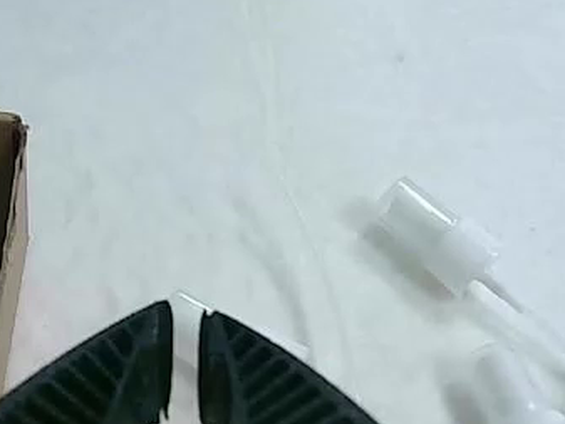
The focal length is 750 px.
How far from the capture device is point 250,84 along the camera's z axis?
32.0 centimetres

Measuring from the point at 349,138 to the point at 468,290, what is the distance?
8.0cm

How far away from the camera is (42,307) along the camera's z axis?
0.23 metres

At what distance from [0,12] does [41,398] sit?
26.3cm

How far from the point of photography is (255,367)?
0.12 metres

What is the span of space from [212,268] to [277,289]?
2.3 cm

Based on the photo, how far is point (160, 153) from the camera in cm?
28.2

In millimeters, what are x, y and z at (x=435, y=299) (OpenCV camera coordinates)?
(51, 29, 258)

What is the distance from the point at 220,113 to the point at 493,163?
11.2cm

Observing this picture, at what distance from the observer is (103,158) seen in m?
0.28

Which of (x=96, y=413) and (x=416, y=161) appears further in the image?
(x=416, y=161)

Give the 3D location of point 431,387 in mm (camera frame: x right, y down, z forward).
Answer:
(45, 53, 234)

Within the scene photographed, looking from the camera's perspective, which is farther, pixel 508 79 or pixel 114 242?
pixel 508 79

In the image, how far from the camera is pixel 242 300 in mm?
243

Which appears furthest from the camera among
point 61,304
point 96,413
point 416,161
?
point 416,161

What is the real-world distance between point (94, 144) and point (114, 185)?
0.02 meters

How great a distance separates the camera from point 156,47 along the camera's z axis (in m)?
0.33

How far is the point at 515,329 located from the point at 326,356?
0.07m

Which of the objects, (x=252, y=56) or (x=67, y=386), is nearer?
(x=67, y=386)

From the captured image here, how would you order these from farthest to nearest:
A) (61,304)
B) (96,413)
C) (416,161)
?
(416,161) > (61,304) > (96,413)

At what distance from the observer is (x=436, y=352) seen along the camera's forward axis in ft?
0.80

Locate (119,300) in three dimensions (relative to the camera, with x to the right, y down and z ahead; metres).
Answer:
(-0.051, 0.028, 0.234)

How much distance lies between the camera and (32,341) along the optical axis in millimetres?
218
